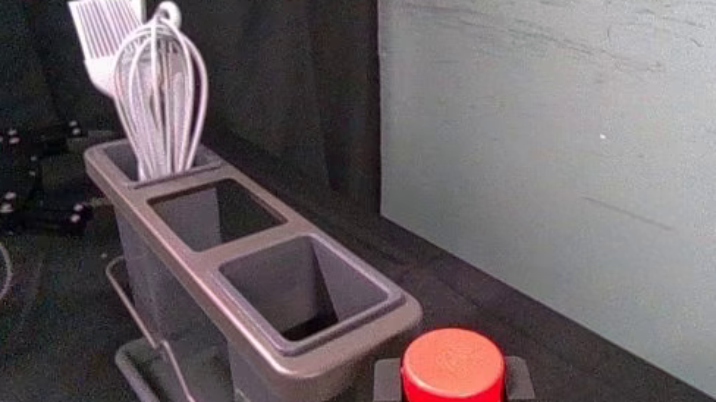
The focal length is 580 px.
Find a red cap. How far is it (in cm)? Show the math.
Pixel: (452, 367)
Opposite edges: (404, 391), (502, 391)
Size in the image = 502 − 404 = 98 px
Actual size ≈ 2.3 cm
Distance from the camera = focal length × actual size / size in the image = 580 × 2.3 / 98 = 13.6 cm
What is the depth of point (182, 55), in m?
0.289
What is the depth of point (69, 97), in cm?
79.9
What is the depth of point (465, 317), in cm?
47.4
